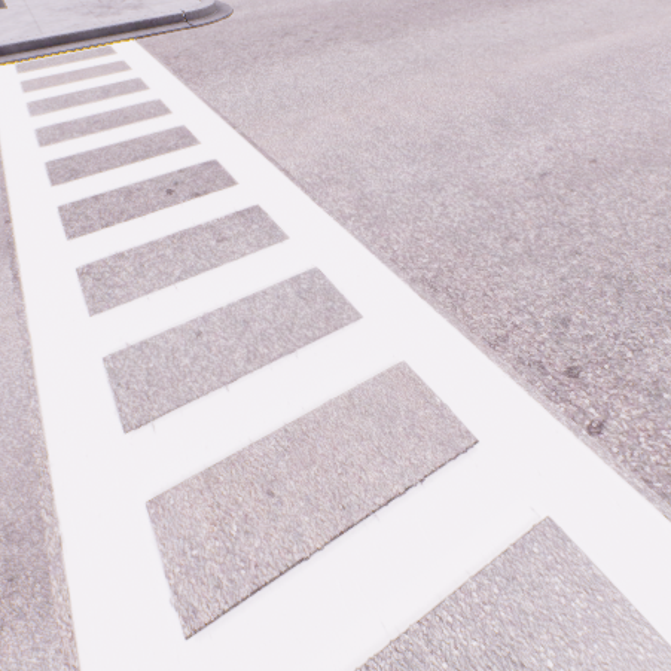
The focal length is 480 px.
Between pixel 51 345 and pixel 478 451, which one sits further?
pixel 51 345

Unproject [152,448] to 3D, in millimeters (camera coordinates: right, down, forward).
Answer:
(-1166, 724, 3288)

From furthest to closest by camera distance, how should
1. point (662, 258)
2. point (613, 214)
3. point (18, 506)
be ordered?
point (613, 214)
point (662, 258)
point (18, 506)

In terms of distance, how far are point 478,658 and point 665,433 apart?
1756 millimetres

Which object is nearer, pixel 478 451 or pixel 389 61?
pixel 478 451

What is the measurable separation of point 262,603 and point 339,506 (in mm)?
607

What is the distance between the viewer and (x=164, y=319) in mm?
4164

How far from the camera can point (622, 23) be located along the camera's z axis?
29.0ft

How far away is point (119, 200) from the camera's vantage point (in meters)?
5.71

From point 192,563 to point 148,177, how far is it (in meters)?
4.83

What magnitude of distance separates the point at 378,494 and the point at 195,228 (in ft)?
11.5

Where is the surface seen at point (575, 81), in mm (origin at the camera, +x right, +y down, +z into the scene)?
(3783, -4014, 6937)

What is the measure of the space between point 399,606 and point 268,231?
3611 mm

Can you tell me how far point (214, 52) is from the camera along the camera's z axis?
9.71 metres

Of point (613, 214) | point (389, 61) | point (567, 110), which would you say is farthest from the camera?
point (389, 61)

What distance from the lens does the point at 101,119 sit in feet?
24.9

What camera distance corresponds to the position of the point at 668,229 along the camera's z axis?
4170mm

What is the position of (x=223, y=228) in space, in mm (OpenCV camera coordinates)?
(-1131, -1126, 5050)

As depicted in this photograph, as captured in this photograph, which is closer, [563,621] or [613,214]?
[563,621]

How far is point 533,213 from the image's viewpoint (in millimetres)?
4606

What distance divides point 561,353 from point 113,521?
3.10 metres

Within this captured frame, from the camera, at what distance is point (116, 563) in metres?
2.81

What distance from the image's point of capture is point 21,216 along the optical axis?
5.68 meters
